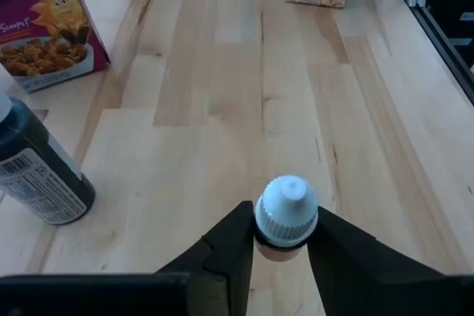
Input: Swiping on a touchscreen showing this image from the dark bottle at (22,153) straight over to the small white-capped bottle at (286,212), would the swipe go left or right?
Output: Right.
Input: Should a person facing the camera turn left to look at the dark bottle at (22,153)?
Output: No.
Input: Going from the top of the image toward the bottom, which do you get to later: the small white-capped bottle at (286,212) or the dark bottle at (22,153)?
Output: The small white-capped bottle.
